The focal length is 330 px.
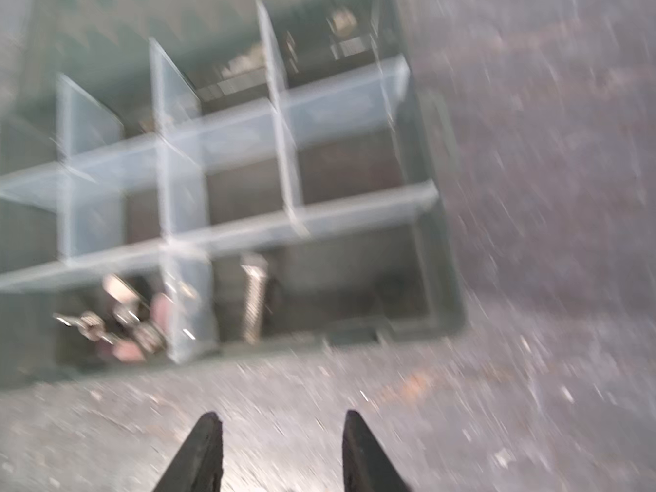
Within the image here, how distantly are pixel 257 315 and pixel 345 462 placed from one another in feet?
0.414

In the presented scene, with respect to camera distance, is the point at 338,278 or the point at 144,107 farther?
the point at 144,107

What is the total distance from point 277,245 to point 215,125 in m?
0.084

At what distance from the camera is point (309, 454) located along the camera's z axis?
205 millimetres

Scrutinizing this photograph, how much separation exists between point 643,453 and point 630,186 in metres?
0.133

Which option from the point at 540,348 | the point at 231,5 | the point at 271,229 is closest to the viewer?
the point at 271,229

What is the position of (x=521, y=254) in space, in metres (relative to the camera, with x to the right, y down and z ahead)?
(0.112, 0.005, 0.213)

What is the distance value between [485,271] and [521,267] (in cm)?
1.9

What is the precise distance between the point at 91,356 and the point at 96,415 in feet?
0.135

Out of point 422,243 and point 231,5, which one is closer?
point 422,243

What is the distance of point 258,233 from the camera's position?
0.603 feet

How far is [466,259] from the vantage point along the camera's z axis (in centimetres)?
21.6

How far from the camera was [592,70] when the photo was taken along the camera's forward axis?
227 millimetres

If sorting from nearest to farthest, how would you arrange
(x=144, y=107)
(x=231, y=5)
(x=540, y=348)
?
(x=540, y=348) → (x=144, y=107) → (x=231, y=5)

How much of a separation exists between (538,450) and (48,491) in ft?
1.090

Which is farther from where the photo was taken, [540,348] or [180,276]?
[540,348]

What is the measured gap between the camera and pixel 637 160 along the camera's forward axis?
0.216m

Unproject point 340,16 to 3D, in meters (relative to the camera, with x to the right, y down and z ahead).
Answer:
(0.006, -0.134, 0.208)

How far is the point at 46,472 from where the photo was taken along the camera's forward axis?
0.221 meters

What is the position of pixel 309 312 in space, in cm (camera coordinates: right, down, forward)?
(-1.4, 4.2, 21.8)

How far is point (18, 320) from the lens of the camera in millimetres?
210

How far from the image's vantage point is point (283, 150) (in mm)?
176

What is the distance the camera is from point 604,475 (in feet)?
0.629
